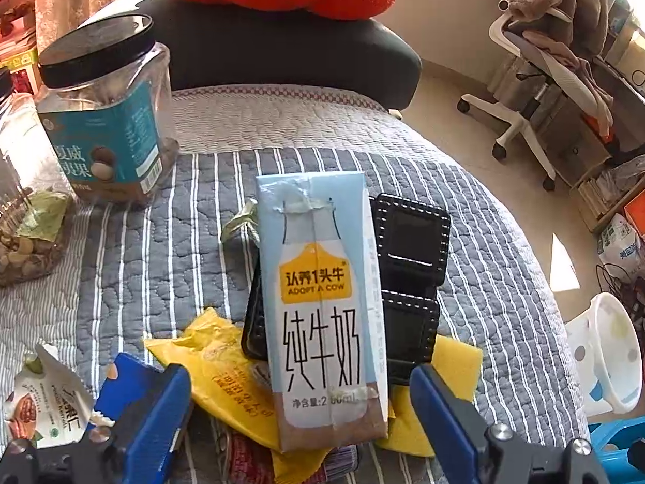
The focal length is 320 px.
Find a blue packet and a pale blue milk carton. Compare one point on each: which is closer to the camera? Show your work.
Blue packet: at (126, 378), depth ≈ 17.3 cm
Pale blue milk carton: at (321, 311), depth ≈ 12.3 cm
Depths: 12.3 < 17.3
Closer to the camera: pale blue milk carton
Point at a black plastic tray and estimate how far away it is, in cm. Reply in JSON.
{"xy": [410, 268], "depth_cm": 16.3}
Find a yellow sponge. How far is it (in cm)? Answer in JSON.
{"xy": [452, 367], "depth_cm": 19.9}
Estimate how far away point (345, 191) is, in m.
0.128
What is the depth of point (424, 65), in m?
1.251
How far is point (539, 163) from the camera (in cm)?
115.6
